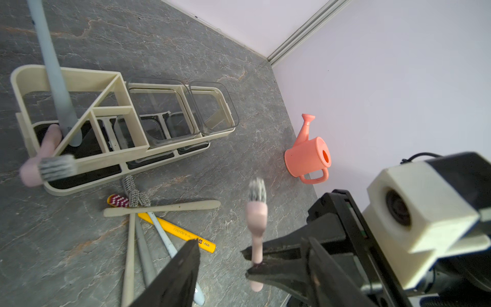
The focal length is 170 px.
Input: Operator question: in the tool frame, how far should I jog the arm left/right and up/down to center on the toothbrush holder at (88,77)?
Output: left by 15.0 centimeters, up by 7.3 centimeters
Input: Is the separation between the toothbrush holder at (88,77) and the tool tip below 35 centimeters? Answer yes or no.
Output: yes
